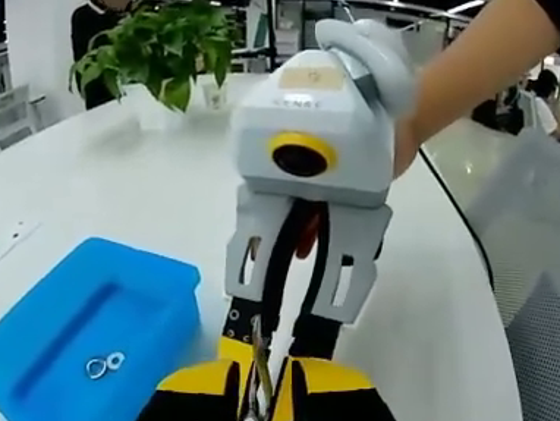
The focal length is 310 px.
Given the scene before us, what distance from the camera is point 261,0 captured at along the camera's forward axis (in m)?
1.745

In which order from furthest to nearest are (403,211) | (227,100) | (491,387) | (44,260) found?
(227,100) → (403,211) → (44,260) → (491,387)

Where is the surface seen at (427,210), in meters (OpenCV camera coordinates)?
(0.203, -0.001, 0.393)

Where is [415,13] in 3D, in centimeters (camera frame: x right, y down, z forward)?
(263.4, -375.2, 462.9)

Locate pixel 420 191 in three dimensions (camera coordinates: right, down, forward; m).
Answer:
(0.215, -0.030, 0.441)

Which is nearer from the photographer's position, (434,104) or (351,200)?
(351,200)

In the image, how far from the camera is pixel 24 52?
2019mm

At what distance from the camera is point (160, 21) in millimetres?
545

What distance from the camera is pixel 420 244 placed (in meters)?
0.329

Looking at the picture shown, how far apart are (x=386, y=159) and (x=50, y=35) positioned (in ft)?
10.690

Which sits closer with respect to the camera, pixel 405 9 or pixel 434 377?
pixel 434 377

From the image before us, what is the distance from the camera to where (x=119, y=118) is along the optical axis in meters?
0.842

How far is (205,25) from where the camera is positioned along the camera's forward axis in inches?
22.57

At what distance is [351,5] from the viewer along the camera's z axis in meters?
4.697

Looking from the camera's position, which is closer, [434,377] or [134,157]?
[434,377]

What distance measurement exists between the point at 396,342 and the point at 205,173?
37.0 centimetres

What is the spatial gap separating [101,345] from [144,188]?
0.278 m

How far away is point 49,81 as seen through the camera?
2.148 m

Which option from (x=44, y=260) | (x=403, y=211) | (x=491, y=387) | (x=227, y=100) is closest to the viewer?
(x=491, y=387)

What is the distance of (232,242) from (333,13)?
235.02 inches

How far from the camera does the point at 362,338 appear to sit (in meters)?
0.223

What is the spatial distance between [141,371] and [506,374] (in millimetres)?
275
